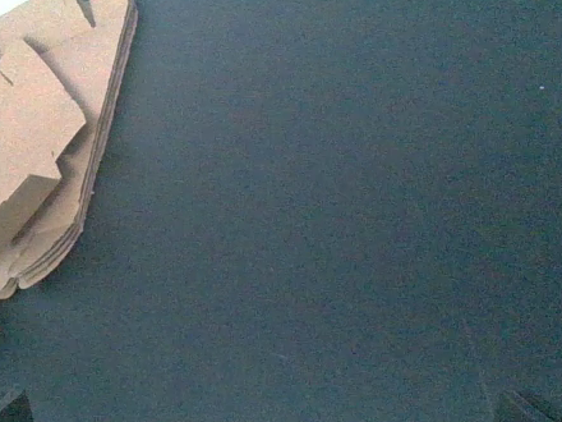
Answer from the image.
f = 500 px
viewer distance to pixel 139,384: 32.0 cm
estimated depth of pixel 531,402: 8.4 cm
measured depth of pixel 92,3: 54.8 cm
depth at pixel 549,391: 21.8 cm
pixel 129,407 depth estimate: 31.5 cm
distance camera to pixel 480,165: 28.2 cm
